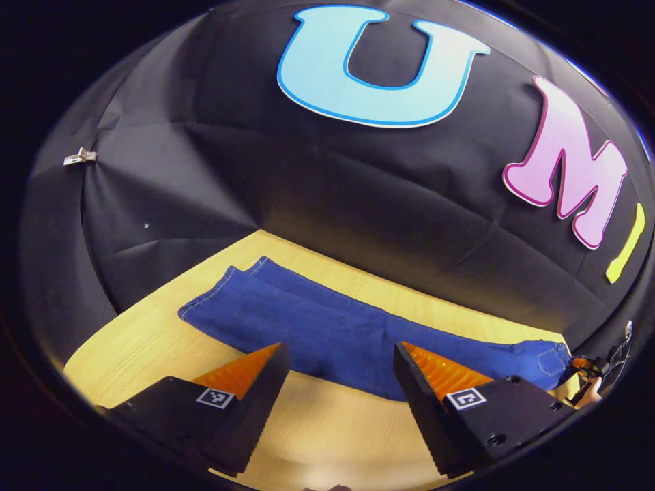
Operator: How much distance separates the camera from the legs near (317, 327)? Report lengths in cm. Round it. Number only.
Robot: 33
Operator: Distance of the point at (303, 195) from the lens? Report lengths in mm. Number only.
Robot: 422
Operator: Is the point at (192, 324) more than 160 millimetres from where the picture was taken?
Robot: Yes.
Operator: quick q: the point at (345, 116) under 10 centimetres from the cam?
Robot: No.
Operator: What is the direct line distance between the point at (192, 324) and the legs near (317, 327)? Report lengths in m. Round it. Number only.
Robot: 0.20
